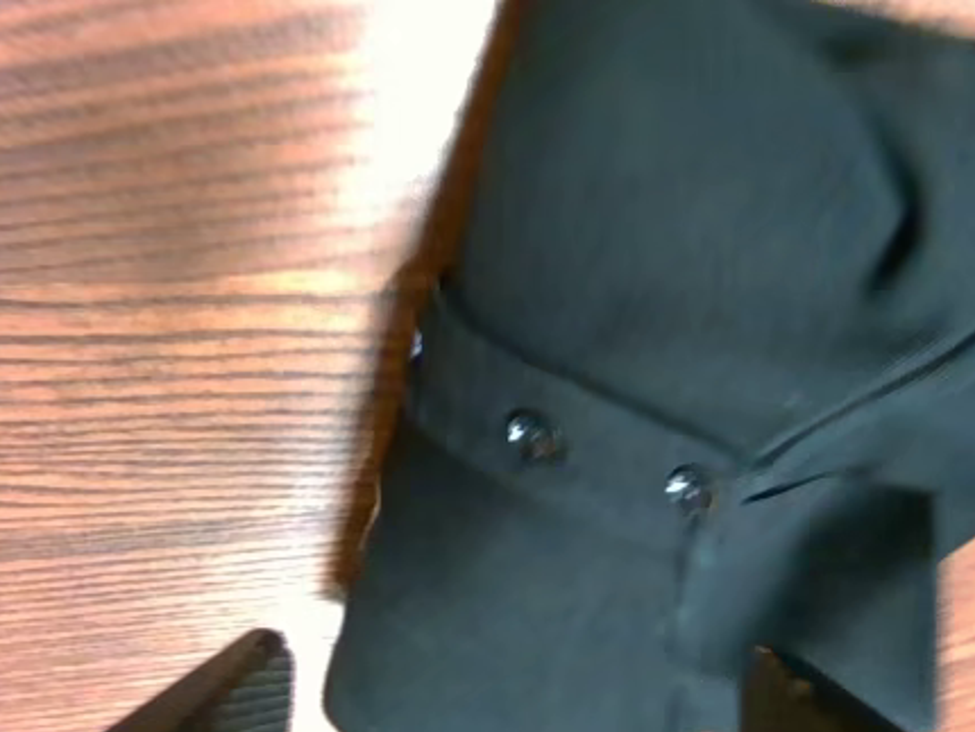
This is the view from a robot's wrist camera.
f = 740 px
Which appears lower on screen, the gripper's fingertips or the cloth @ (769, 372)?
The gripper's fingertips are lower in the camera image.
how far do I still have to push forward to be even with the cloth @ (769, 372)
I'd say 81 mm.
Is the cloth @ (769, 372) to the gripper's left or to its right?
Going by the photo, right.
